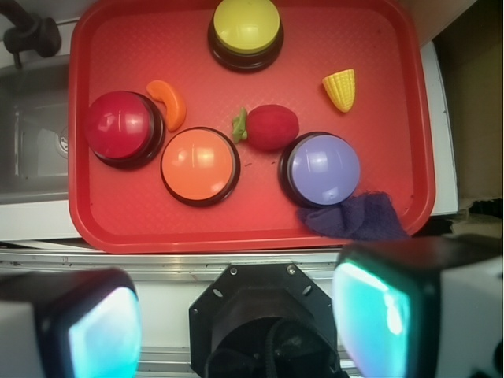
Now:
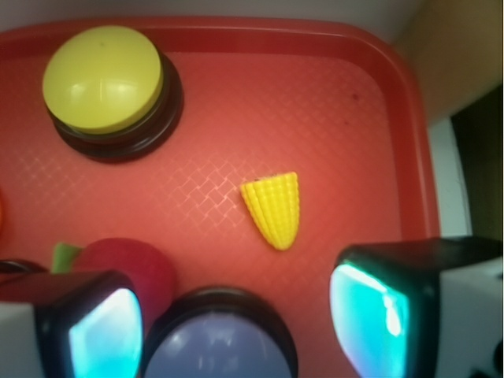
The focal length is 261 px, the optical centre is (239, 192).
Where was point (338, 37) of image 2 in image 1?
out of view
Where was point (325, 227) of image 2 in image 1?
[366, 103]
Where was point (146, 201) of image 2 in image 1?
[270, 92]
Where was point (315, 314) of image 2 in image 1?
[363, 146]
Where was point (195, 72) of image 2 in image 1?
[287, 19]
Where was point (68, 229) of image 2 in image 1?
[229, 109]
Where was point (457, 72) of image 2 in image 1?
[432, 15]
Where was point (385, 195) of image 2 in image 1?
[397, 86]
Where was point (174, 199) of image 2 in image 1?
[285, 90]
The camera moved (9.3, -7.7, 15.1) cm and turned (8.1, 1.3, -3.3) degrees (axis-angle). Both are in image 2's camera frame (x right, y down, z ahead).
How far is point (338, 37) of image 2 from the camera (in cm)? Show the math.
Match in image 1: out of view, so can't triangulate
Depth ≈ 17.9 cm
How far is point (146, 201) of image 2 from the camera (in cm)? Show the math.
Match in image 1: (270, 92)
Lens distortion: small
With the camera's turn undone = (270, 92) rotated by (-8.1, -1.3, 3.3) degrees = (267, 134)
Parallax in x = 267 - 146 = 121 px
Pixels from centre = 267 - 239 = 28 px
Depth = (focal length × move right - pixels from centre × move ahead) / parallax = (261 × 9.3 - 28 × 15.1) / 121 = (2427.3 - 422.8) / 121 = 2004.5 / 121 = 16.6 cm
